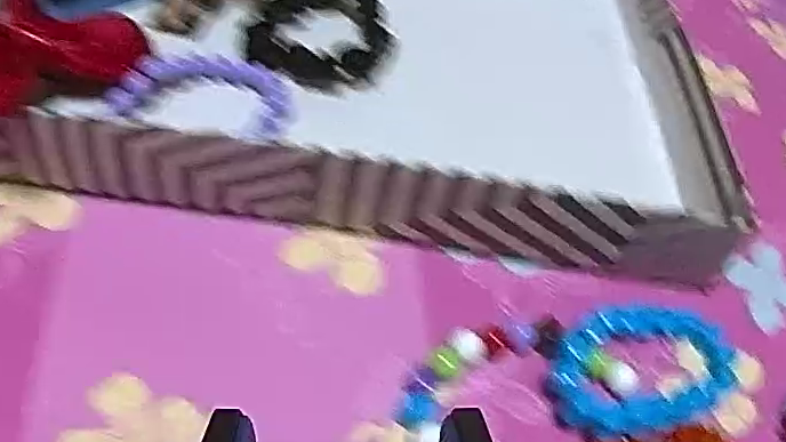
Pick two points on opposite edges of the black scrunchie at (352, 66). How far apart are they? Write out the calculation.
True size ≈ 6.2 cm
Edge pixels: (243, 42), (391, 34)
Size in the image = √((391 − 243)² + (42 − 34)²) = 148 px
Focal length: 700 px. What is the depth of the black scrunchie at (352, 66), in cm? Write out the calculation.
Depth = focal length × true size / size in the image = 700 × 6.2 / 148 = 29.3 cm
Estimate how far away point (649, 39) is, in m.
0.306
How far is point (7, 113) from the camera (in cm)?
18.6
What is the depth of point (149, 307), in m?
0.205
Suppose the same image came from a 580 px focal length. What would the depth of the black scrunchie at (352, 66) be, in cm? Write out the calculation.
Depth = focal length × true size / size in the image = 580 × 6.2 / 148 = 24.3 cm
